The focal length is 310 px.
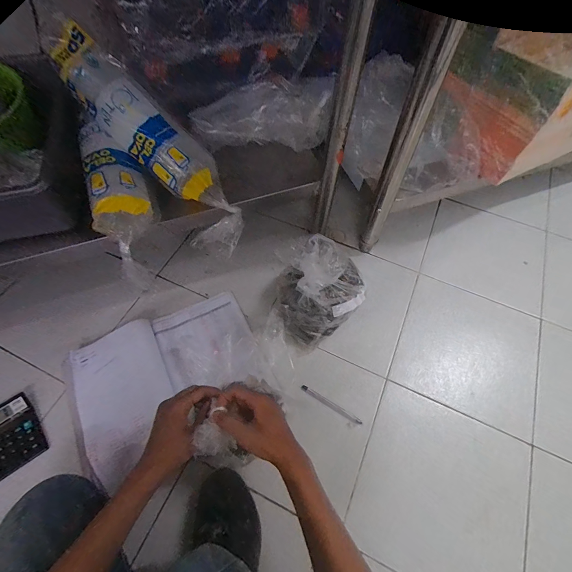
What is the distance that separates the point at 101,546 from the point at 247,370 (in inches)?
13.57

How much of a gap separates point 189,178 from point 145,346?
371mm

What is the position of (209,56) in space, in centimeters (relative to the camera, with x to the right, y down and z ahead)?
(-14.7, -44.3, 59.9)

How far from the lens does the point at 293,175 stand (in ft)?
2.362

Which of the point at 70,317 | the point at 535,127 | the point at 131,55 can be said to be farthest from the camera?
the point at 70,317

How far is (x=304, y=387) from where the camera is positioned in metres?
0.654

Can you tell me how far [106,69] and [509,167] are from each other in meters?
0.802

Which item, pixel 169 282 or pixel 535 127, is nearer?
pixel 535 127

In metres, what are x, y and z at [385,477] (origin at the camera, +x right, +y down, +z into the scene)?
(0.189, 0.361, 0.586)

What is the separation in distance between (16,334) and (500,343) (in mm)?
1116

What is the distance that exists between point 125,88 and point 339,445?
0.759 meters

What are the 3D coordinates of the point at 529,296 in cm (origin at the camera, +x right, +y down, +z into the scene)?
(61.5, 2.6, 78.3)

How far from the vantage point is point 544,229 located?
2.882 ft

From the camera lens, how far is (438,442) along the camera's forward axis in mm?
613

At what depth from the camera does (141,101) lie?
567 mm

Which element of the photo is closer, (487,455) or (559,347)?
(487,455)

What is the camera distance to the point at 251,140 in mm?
644

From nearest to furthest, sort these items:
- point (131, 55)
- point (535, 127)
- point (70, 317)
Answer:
1. point (131, 55)
2. point (535, 127)
3. point (70, 317)

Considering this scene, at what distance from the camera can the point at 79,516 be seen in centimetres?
45.9

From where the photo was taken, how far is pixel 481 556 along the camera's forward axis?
52.6cm

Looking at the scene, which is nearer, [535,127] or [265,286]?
[535,127]

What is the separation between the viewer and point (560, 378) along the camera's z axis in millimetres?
698

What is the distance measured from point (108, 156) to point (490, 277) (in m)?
0.898
